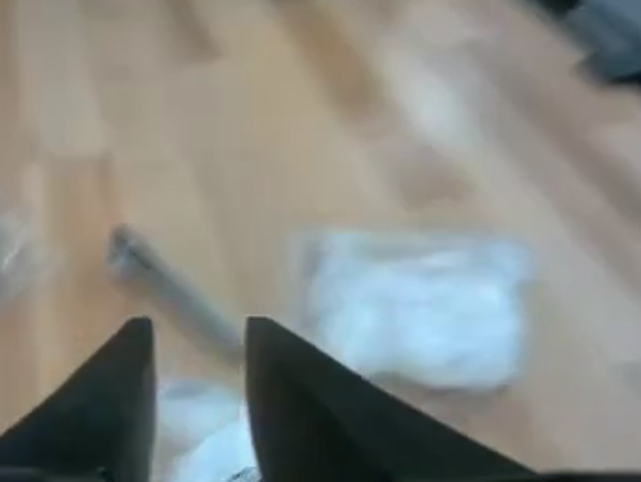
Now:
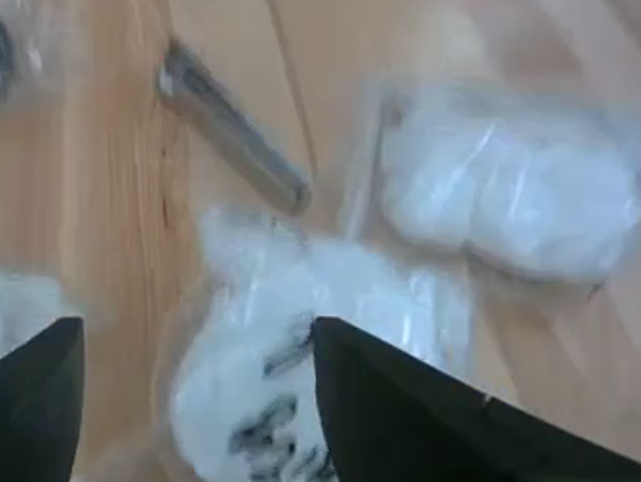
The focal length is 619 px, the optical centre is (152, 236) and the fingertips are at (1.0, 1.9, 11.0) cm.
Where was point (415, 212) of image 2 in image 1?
[343, 348]
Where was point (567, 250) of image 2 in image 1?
[471, 363]
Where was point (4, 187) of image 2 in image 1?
out of view
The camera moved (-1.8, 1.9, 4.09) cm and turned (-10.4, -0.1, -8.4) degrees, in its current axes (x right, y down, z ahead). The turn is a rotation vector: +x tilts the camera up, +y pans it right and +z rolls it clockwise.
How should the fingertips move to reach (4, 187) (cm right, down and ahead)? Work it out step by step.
In image 1: out of view, so can't triangulate
Estimated depth ~ 20.4 cm
Right of the camera = (x - centre x) * depth / focal length = (4 - 152) * 20.4 / 619 = -4.9 cm
Down from the camera = (y - centre y) * depth / focal length = (187 - 236) * 20.4 / 619 = -1.6 cm
Offset = (right, down, depth) - fingertips = (-4.9, -1.6, 20.4) - (1.0, 1.9, 11.0) = (-5.9, -3.5, 9.4) cm
Between the fingers? no
